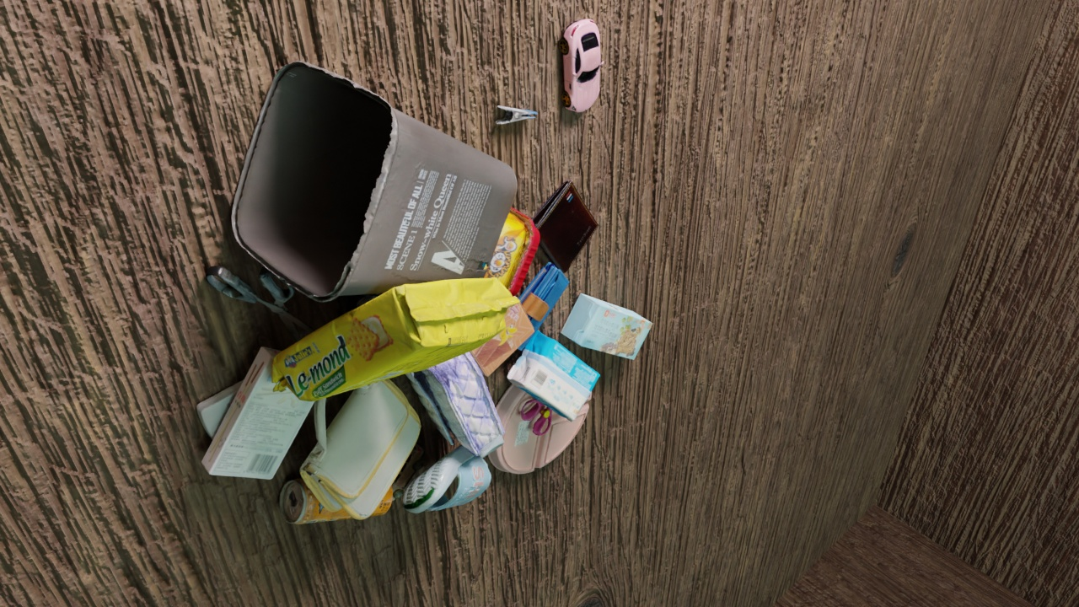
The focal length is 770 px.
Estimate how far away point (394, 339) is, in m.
0.792
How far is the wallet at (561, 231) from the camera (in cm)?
114.0
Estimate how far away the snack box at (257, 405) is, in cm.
89.0
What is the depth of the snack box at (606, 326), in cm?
129.8
